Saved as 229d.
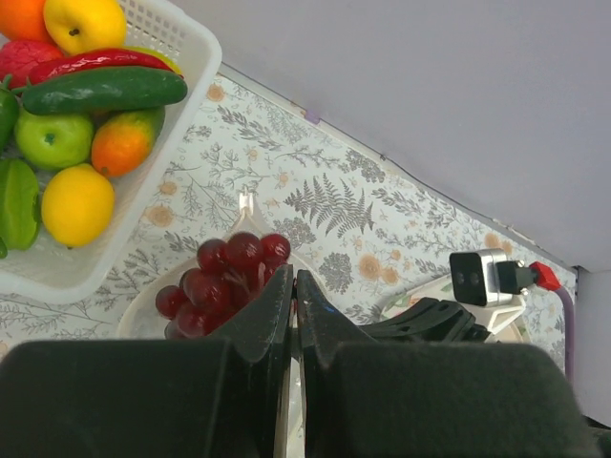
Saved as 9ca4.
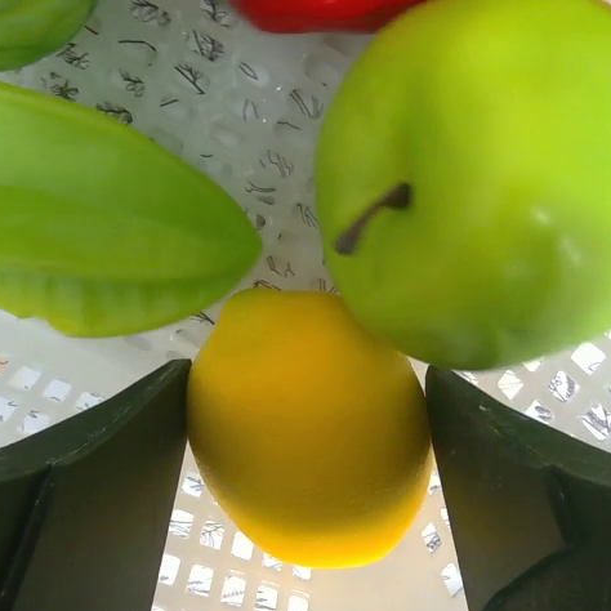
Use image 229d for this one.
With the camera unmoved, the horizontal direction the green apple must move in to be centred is right.
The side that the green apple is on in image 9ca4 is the right.
